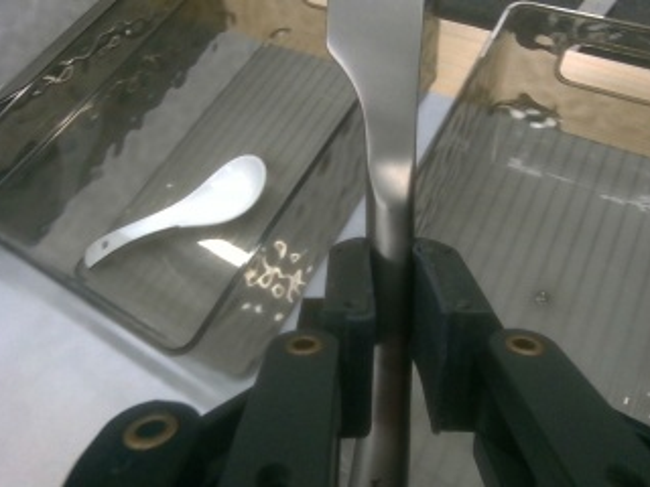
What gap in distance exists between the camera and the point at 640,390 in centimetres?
21.2

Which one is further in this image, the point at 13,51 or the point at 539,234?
the point at 13,51

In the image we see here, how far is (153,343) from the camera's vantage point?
0.272 meters

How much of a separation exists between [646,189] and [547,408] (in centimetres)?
27.0

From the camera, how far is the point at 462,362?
0.233 ft

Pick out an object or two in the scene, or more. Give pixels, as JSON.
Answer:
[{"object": "knife", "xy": [382, 112]}]

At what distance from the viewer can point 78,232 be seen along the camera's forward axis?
30.1cm

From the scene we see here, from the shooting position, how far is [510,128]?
293 mm

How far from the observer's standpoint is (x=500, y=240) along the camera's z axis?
0.260m

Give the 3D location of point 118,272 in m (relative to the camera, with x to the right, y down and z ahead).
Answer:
(-0.135, 0.019, 0.297)

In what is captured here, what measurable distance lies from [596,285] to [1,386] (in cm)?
35.7

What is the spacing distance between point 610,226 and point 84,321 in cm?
32.9

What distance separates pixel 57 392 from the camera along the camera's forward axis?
0.886 ft

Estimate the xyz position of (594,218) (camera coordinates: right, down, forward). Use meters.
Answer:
(0.162, -0.015, 0.255)

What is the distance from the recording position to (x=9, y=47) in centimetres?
39.7

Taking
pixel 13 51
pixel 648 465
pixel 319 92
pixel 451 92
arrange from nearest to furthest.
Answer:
pixel 648 465
pixel 451 92
pixel 319 92
pixel 13 51

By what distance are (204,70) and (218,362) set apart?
0.221 meters

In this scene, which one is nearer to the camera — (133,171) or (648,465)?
(648,465)
